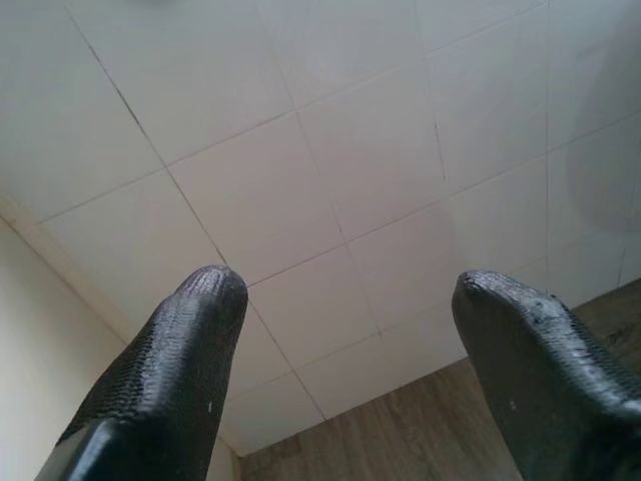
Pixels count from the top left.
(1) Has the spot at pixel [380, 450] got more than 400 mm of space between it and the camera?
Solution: Yes.
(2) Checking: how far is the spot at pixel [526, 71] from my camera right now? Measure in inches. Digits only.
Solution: 24.3
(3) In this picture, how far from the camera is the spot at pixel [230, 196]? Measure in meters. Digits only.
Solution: 0.612
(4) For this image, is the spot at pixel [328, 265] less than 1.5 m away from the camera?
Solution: Yes.
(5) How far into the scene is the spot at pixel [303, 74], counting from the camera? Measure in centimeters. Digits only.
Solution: 53.9
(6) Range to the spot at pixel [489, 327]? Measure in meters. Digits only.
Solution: 0.085
